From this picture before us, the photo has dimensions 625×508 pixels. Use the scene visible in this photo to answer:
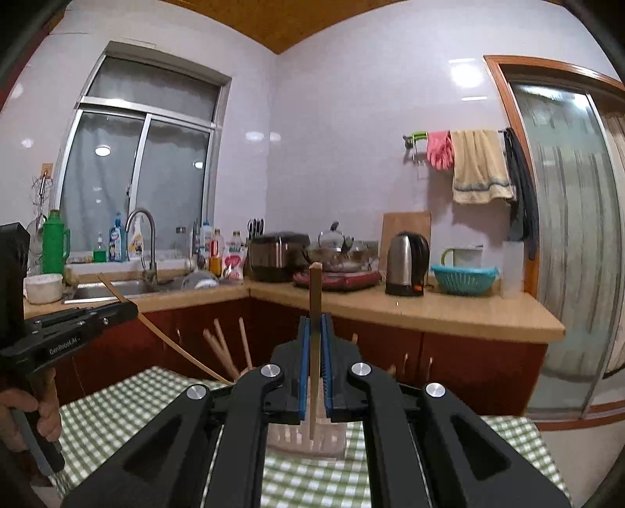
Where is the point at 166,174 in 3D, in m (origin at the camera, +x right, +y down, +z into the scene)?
(-1.013, -0.617, 1.344)

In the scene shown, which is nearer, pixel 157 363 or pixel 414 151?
pixel 157 363

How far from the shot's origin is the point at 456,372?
20.23 inches

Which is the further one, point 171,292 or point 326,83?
point 326,83

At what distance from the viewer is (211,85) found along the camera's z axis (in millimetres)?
1450

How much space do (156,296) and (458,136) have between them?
4.650 ft

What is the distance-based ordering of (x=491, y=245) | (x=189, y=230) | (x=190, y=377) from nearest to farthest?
(x=190, y=377) → (x=491, y=245) → (x=189, y=230)

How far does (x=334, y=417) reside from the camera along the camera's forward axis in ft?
0.223

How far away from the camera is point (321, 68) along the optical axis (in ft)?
4.624

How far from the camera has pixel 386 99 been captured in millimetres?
1136

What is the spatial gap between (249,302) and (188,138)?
1.346 meters

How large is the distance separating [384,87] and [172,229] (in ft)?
5.398

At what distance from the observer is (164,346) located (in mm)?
696

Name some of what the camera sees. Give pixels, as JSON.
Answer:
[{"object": "pale perforated utensil basket", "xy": [305, 441]}]

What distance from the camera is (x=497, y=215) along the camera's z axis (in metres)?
0.843

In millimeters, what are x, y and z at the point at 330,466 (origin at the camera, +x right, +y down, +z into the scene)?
(27, 341, 296)

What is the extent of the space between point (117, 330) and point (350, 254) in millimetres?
902

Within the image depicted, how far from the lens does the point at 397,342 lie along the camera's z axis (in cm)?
62.2
